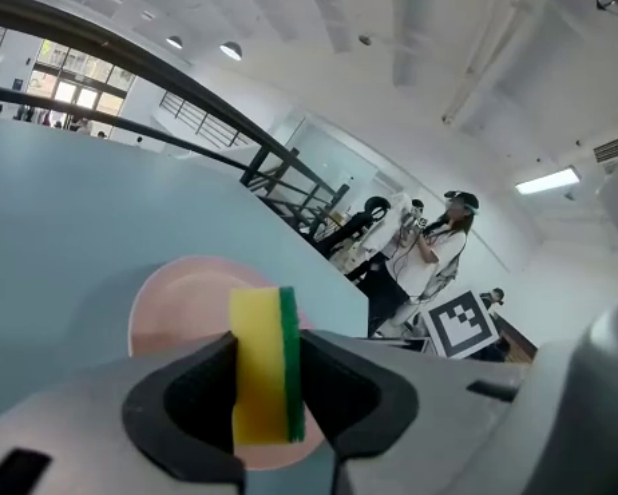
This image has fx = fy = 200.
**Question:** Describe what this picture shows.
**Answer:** A gripper with black fingers holds a yellow and green sponge above a pink plate on a light blue surface, with people, dark railings and a black-and-white marker in a white room behind.

**Question:** Which of the spot at pixel (165, 200) and the scrubber at (265, 361) is the camera farther from?
**Answer:** It's the spot at pixel (165, 200).

**Question:** Tell me the distance from the viewpoint to the spot at pixel (103, 301).
**Answer:** 13.4 cm.

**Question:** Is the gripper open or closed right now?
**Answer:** It is closed around an object.

**Question:** For this image, determine the depth of the spot at pixel (199, 56).
**Answer:** Roughly 404.2 cm.

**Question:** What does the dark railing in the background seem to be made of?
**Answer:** Metal, painted dark

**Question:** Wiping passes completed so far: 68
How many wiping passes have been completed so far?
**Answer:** 68 passes

